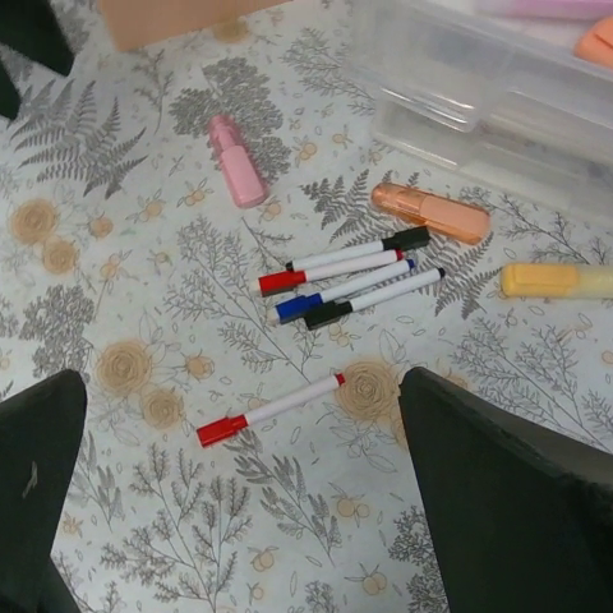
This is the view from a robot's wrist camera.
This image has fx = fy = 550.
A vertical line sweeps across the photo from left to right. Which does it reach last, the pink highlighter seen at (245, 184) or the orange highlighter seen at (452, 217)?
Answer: the orange highlighter
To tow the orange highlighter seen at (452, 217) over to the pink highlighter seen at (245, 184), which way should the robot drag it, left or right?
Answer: left
